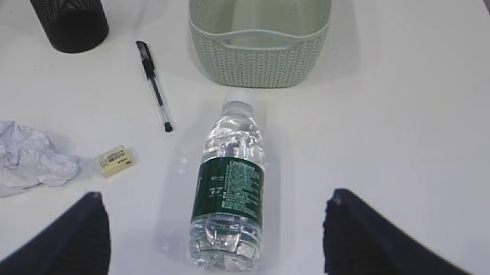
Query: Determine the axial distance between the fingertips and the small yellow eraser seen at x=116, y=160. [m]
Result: 0.274 m
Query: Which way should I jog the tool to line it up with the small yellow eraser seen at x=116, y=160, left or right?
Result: left
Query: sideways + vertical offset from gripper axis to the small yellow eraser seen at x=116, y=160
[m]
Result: left 0.095 m, then down 0.146 m
